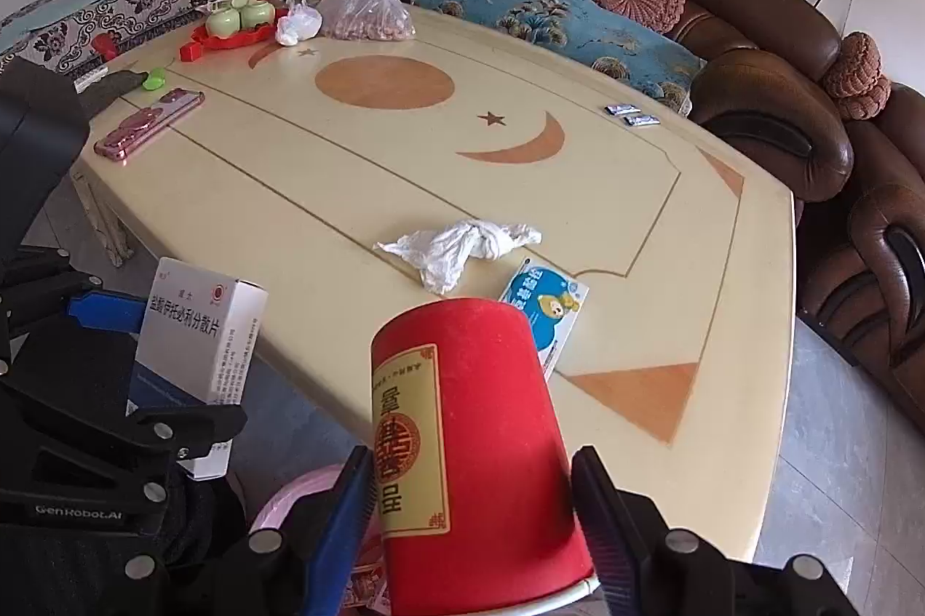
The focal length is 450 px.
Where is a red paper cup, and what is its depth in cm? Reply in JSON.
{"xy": [485, 540], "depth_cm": 9.2}
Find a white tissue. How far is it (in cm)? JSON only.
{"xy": [440, 254], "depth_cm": 35.3}
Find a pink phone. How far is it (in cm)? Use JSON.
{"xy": [137, 129], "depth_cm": 40.7}
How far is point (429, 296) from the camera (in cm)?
35.6
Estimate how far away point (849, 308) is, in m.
1.017
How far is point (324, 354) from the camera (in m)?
0.312
